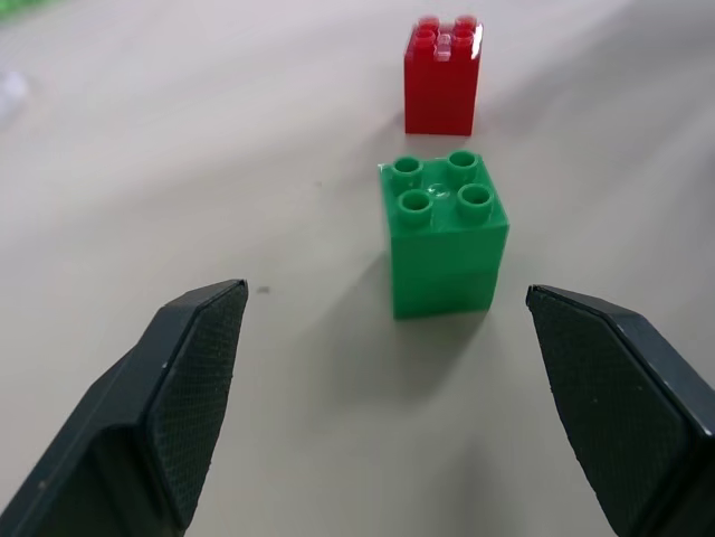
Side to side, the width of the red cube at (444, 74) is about three centimetres.
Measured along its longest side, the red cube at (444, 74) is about five centimetres.
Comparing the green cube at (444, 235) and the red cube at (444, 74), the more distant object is the red cube.
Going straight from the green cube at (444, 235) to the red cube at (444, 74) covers ten centimetres.
